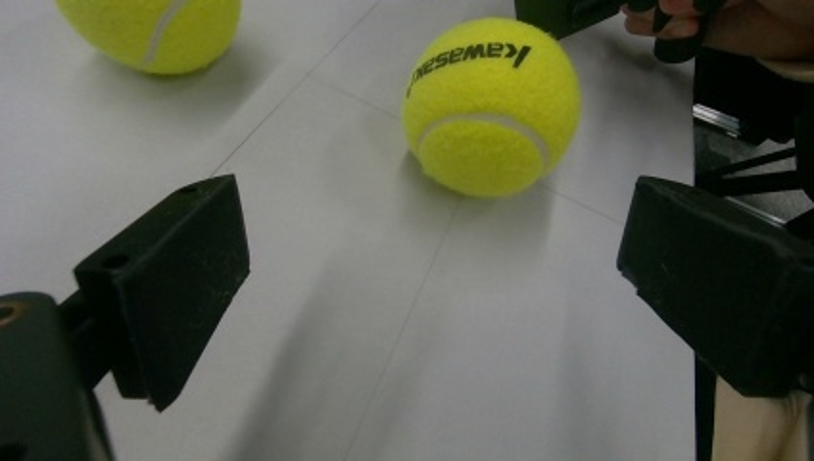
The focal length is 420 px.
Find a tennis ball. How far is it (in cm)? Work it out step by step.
Location: (490, 108)
Edges: (451, 186), (531, 26)
Span in pixels = √((531 - 451)² + (186 - 26)²) = 179 px
True span ≈ 6.1 cm
Distance = focal length · true span / span in pixels = 420 · 6.1 / 179 = 14.3 cm
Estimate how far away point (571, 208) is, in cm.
19.2
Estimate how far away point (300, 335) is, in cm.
13.7
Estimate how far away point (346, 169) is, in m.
0.18
